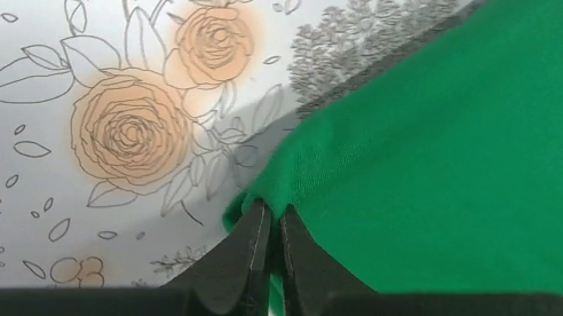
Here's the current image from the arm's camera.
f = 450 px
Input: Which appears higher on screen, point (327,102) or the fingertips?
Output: point (327,102)
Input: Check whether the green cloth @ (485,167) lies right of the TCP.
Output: yes
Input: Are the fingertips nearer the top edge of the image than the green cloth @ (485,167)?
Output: no
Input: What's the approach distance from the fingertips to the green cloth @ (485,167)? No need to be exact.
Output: approx. 4 cm
